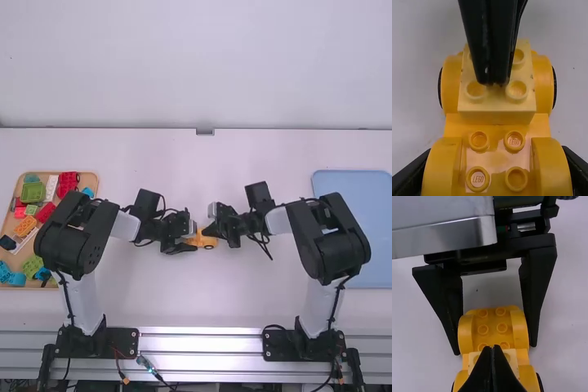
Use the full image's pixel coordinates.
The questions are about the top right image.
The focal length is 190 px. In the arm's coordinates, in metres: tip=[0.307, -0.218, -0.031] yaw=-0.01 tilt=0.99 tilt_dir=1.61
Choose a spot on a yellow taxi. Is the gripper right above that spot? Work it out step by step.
Yellow taxi: pixel (499, 158)
Where the gripper would land: (496, 157)
Gap right in the picture ≈ 0.002 m
Gap up in the picture ≈ -0.003 m
Picture right, in the arm's axes = (cos(yaw), sin(yaw)) = (cos(-0.01), sin(-0.01)) = (1.000, -0.010)
Picture up, in the arm's axes = (-sin(yaw), cos(yaw)) = (0.010, 1.000)
Move = gap right × picture right + gap up × picture up = 0.002 × (1.000, -0.010) + (-0.003) × (0.010, 1.000) = (0.002, -0.003) m
Goal = tip + move = (0.307, -0.218) + (0.002, -0.003) = (0.309, -0.221) m
Distance to move = √(0.002² + (-0.003)²) = 0.004 m
Lined up (within 0.02 m)? 0.004 < 0.02, so yes
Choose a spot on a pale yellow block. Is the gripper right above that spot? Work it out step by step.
Pale yellow block: pixel (496, 103)
Where the gripper would land: (496, 157)
Gap right in the picture ≈ 0.003 m
Gap up in the picture ≈ 0.015 m
Picture right, in the arm's axes = (cos(yaw), sin(yaw)) = (cos(-0.01), sin(-0.01)) = (1.000, -0.010)
Picture up, in the arm's axes = (-sin(yaw), cos(yaw)) = (0.010, 1.000)
Move = gap right × picture right + gap up × picture up = 0.003 × (1.000, -0.010) + 0.015 × (0.010, 1.000) = (0.003, 0.015) m
Goal = tip + move = (0.307, -0.218) + (0.003, 0.015) = (0.310, -0.203) m
Distance to move = √(0.003² + 0.015²) = 0.015 m
Lined up (within 0.02 m)? 0.015 < 0.02, so yes
